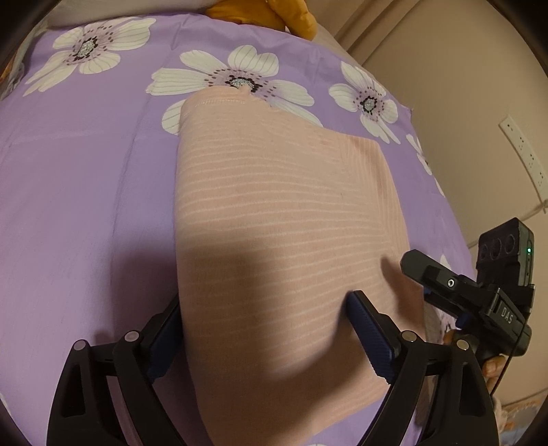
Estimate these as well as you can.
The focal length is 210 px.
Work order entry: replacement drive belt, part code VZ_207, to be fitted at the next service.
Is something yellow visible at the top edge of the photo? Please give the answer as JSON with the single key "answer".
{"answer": "yes"}

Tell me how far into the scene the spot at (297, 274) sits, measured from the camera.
The camera depth at the spot at (297, 274) is 101 millimeters.

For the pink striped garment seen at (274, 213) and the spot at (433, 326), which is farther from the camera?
In this photo, of the pink striped garment seen at (274, 213) and the spot at (433, 326), the more distant one is the spot at (433, 326).

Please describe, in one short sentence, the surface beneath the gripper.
The surface is covered by a purple sheet with white flowers.

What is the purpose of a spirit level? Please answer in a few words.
Checking whether a surface is level

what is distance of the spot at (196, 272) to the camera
The spot at (196, 272) lies at roughly 86 millimeters from the camera.

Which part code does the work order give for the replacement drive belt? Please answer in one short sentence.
The part code for the replacement drive belt is VZ_207.

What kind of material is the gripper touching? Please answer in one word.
Fabric

